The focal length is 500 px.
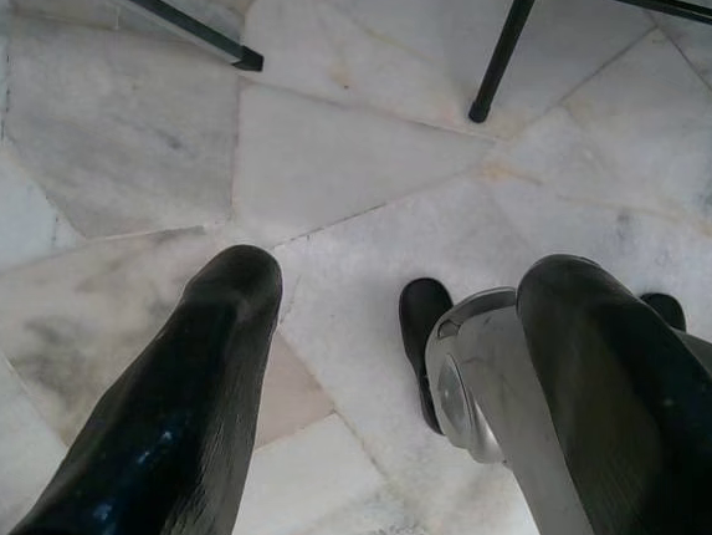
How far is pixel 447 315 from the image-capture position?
0.311 m

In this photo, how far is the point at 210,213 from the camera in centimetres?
63.0

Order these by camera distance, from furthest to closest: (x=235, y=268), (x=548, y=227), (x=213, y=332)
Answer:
(x=548, y=227)
(x=235, y=268)
(x=213, y=332)

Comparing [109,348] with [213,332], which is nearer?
[213,332]

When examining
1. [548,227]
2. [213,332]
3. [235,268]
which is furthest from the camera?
[548,227]

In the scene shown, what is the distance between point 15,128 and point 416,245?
545mm

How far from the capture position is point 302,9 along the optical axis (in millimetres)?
629

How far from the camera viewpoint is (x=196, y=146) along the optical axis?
0.633 m

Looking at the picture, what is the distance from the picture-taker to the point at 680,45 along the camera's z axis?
609mm

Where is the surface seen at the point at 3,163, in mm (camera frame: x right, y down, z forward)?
(-463, -136, 654)

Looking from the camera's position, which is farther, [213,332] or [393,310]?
[393,310]

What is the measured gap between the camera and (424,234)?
617mm

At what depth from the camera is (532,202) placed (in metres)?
0.612

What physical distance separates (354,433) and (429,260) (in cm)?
23.0

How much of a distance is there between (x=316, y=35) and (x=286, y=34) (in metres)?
0.038

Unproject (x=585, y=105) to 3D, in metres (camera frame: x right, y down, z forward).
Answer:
(0.287, -0.203, 0.614)

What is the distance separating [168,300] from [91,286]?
10.3 centimetres

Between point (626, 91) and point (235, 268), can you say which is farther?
point (626, 91)

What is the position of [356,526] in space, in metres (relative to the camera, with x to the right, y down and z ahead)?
(0.000, 0.316, 0.613)

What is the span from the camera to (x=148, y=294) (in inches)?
24.93

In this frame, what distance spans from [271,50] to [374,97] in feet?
0.477

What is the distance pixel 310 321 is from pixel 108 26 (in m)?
0.463

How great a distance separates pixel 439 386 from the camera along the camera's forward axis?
33.3 cm
